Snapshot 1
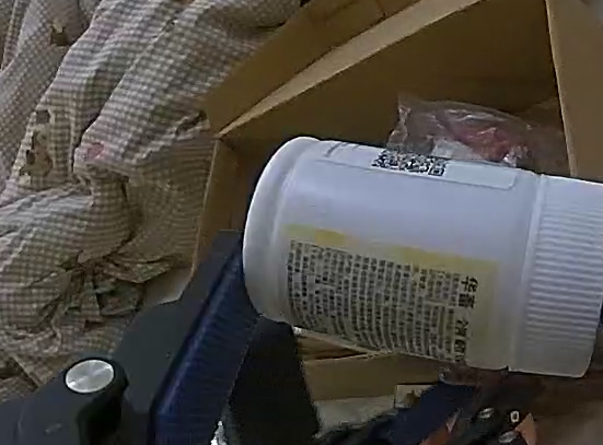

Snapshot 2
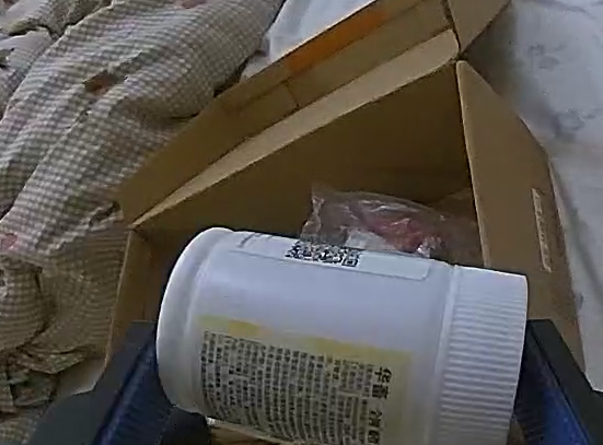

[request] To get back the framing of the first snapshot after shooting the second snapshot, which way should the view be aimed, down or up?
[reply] Down
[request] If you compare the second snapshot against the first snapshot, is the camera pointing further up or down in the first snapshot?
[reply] Down
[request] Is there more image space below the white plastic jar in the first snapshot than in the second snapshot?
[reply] Yes
